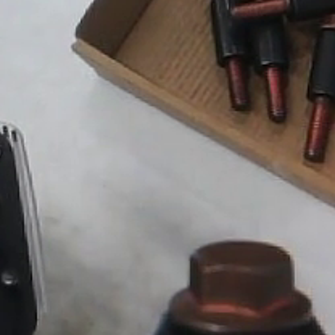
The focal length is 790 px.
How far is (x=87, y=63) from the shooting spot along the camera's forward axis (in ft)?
1.393

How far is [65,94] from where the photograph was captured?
42.2 centimetres

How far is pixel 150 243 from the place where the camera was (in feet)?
1.279

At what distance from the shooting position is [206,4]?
0.418 meters

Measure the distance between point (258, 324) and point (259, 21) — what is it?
30.1 centimetres

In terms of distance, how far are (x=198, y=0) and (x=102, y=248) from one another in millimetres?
141

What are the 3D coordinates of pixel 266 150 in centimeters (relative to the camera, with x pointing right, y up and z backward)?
(4.5, 0.8, -35.2)

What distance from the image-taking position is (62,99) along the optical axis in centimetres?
42.1

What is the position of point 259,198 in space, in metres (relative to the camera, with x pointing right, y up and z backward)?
(0.045, -0.015, -0.385)

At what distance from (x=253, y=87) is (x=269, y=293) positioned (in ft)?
0.984

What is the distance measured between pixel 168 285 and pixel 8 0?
18.4 centimetres

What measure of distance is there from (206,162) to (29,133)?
95 mm

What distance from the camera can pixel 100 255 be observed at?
0.393m

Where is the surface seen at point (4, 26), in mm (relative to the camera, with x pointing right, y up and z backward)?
(-89, 77, -440)

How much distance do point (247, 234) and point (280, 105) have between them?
0.065m

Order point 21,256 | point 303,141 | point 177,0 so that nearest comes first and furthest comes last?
1. point 21,256
2. point 303,141
3. point 177,0

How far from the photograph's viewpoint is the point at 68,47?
1.408 ft

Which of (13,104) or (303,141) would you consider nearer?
(303,141)

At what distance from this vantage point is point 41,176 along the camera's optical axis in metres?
0.412

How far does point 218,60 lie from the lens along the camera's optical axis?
396 mm

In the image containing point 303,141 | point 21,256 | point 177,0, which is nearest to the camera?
point 21,256

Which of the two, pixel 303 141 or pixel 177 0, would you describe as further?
pixel 177 0
